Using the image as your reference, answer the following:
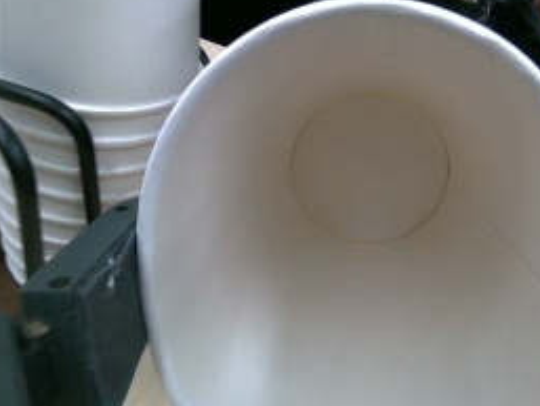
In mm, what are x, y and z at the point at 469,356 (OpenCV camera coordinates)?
(39, 30, 88)

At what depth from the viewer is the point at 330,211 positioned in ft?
0.515

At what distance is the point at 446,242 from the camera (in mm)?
123

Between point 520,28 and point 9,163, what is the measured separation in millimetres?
188

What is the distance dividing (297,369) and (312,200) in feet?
0.222

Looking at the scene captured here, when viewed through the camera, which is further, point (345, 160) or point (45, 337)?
point (345, 160)

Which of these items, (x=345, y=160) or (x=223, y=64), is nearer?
(x=223, y=64)

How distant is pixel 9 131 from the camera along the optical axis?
0.475 feet

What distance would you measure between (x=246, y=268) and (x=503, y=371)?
0.058 meters

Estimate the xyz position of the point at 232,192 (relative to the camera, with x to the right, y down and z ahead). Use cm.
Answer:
(-0.8, -0.2, 10.1)

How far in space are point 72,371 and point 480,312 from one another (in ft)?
0.246

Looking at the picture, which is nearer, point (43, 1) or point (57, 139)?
point (43, 1)

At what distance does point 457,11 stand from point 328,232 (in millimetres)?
108

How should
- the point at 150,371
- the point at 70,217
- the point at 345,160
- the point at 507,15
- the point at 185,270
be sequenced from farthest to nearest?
1. the point at 150,371
2. the point at 70,217
3. the point at 507,15
4. the point at 345,160
5. the point at 185,270

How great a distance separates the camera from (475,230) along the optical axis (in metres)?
0.106

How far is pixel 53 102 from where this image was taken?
162 millimetres

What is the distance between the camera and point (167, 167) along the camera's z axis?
0.242 feet

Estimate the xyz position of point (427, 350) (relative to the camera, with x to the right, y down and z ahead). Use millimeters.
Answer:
(34, 32, 96)

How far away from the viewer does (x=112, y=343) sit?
0.240 feet

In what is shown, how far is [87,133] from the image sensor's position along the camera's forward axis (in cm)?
17.0

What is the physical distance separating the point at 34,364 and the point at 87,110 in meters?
0.122

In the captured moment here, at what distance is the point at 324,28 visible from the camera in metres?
0.071

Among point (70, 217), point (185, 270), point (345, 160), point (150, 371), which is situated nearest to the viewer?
point (185, 270)
